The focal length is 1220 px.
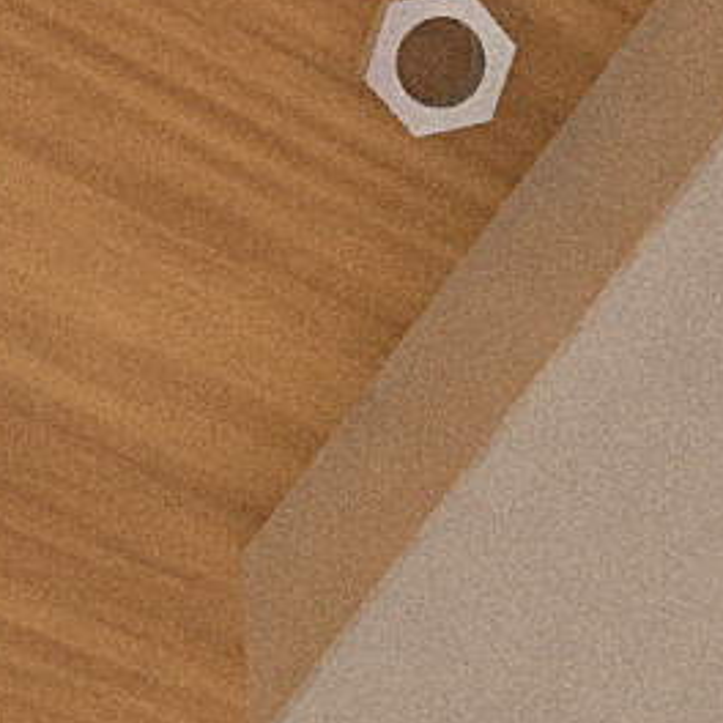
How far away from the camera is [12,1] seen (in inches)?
6.70

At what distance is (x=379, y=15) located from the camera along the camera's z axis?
172 millimetres

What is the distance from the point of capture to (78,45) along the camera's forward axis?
173mm

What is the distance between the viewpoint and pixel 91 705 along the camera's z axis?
8.22 inches

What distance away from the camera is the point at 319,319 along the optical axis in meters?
0.19

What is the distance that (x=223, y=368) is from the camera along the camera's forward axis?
0.19m

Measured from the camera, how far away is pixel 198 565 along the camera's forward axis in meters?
0.20

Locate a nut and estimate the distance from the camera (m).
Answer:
[477,78], 0.174 m

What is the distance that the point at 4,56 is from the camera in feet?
0.57
